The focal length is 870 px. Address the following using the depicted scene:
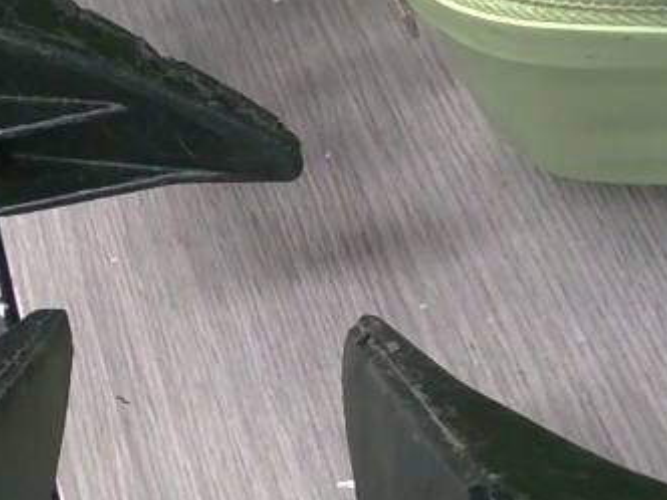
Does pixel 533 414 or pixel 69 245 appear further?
pixel 69 245

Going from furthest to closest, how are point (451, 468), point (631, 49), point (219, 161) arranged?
point (219, 161) → point (631, 49) → point (451, 468)

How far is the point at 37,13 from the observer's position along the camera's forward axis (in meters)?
0.15

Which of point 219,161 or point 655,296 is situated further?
point 655,296

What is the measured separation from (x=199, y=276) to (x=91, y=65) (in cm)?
13.1

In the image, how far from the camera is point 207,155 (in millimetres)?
177

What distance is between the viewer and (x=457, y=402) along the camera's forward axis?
0.10 m

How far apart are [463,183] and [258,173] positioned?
9.5 cm

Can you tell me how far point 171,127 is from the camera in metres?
0.17

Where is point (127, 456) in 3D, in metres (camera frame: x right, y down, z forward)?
(-0.067, 0.066, 0.274)

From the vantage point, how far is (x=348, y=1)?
0.28 m

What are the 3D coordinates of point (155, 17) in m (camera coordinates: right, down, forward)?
(-0.065, -0.085, 0.309)

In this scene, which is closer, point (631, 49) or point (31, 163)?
point (631, 49)

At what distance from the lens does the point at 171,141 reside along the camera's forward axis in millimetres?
174

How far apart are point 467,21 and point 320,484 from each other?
0.16m

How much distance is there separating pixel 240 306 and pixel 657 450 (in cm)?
12.3

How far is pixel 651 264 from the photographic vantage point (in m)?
0.24

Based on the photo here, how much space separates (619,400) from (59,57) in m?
0.16

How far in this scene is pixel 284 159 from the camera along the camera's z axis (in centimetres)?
17.5

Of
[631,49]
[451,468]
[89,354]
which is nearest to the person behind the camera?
[451,468]

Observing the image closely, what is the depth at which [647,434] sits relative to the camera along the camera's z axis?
0.23 meters

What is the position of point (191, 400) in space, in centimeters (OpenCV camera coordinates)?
(-4.5, 4.7, 27.1)

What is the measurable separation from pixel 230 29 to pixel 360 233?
0.09 m
